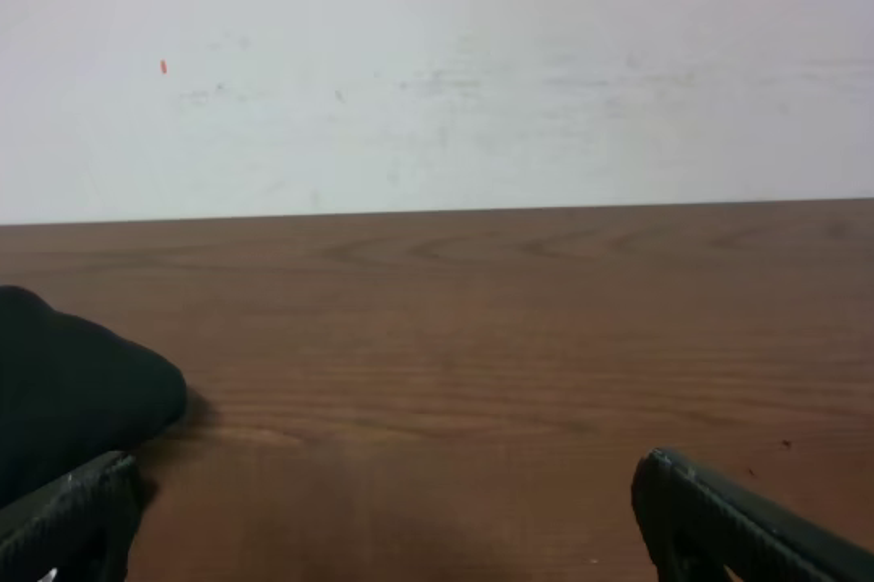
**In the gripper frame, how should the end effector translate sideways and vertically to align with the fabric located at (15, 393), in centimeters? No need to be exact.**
Move 16 cm to the left and 7 cm down.

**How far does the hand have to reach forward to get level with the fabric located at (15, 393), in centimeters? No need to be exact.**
About 11 cm, forward only.

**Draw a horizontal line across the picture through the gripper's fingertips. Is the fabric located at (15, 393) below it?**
No.

